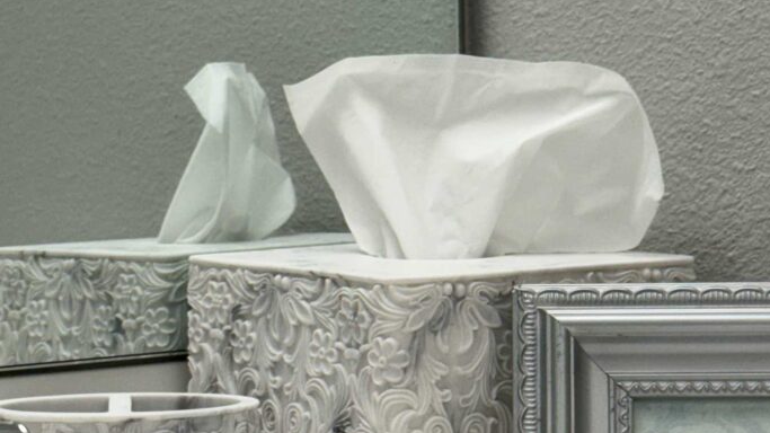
Measured from the camera, the white tissue @ (479,157) is 85.4 centimeters away.
From the camera's viewpoint, the closer of the spot at (600,380) and the spot at (157,96) is the spot at (600,380).
A straight line from the white tissue @ (479,157) to the spot at (205,314) would be 12.3 centimeters long.
